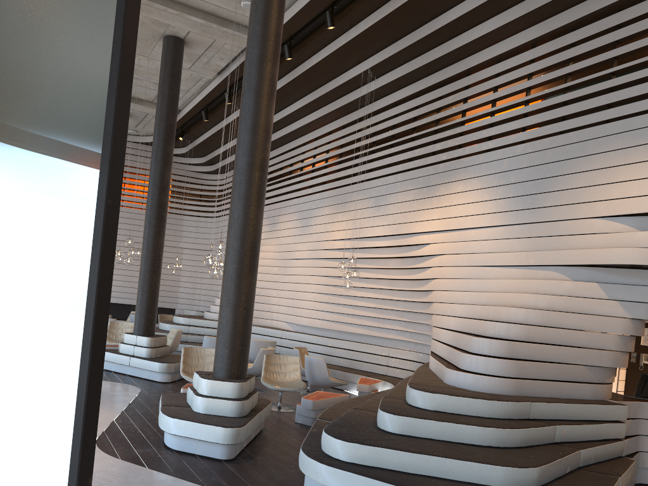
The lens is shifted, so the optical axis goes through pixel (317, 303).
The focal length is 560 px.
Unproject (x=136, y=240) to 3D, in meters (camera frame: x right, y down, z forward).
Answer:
(-5.73, -2.00, 17.64)

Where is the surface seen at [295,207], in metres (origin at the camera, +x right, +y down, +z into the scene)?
(-0.51, -2.21, 12.80)

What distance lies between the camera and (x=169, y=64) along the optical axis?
979 centimetres

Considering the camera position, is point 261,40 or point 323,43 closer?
point 261,40

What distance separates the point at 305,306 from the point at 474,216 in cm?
499

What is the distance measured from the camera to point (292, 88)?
11067mm

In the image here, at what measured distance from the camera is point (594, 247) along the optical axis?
6160mm

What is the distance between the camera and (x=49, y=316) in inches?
53.5

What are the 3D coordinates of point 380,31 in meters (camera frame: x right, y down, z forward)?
(0.94, -4.09, 8.41)

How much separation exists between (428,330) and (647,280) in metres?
3.92

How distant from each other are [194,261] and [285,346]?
277 inches

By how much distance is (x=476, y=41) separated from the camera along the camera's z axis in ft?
25.1

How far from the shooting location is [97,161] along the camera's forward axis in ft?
4.38

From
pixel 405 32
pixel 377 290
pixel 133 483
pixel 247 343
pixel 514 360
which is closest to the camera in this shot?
pixel 133 483

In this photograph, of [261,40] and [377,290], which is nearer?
[261,40]

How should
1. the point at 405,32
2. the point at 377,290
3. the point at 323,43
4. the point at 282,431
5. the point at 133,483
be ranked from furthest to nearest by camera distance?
the point at 377,290
the point at 323,43
the point at 405,32
the point at 282,431
the point at 133,483

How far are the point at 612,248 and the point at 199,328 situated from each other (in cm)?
944

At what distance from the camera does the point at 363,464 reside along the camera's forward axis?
443cm

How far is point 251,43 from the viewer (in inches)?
235

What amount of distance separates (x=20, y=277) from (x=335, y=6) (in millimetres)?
8263

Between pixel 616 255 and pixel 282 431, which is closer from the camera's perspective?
pixel 616 255

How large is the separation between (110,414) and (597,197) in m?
6.20

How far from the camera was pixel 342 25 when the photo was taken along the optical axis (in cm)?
870
